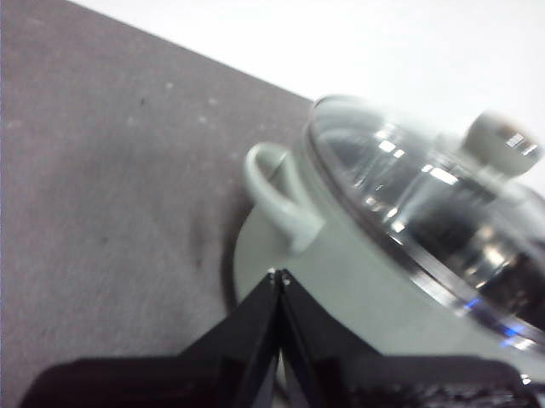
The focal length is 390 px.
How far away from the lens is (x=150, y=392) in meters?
0.052

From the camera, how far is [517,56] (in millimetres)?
820

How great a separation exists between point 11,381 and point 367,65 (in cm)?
76.3

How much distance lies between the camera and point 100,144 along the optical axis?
0.377 metres

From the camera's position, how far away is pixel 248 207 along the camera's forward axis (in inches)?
16.03

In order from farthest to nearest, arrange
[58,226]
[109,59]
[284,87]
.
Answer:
1. [284,87]
2. [109,59]
3. [58,226]

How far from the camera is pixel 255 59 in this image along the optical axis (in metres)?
0.742

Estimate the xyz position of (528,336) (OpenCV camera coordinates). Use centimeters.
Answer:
(11.7, 6.2, 18.1)

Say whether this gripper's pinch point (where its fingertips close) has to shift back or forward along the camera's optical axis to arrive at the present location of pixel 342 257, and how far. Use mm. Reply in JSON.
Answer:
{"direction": "forward", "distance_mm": 70}

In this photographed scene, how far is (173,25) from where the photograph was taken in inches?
26.81

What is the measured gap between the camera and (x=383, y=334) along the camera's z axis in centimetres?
19.6

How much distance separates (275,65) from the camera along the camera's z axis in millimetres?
755

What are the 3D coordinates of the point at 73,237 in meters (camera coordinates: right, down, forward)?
(-0.148, 0.024, 0.280)

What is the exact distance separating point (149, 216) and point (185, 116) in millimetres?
214

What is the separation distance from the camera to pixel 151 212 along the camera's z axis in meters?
0.335

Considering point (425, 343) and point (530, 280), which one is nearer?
point (425, 343)

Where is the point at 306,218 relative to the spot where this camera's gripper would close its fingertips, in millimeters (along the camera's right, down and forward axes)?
(15, -19, 75)

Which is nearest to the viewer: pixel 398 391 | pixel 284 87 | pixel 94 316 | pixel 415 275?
pixel 398 391

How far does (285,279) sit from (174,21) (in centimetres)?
67.9

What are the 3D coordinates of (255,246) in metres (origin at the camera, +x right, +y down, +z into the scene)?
(-0.016, 0.029, 0.267)

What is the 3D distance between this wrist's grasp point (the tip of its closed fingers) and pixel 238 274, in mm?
155

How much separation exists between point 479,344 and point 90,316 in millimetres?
220

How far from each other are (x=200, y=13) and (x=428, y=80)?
0.483 m

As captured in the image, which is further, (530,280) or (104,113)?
(104,113)

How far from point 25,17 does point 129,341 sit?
502 millimetres

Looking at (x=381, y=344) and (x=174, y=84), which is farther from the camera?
(x=174, y=84)

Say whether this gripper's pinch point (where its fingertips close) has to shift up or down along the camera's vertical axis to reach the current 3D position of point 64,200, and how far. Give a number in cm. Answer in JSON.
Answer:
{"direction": "up", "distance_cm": 3.0}
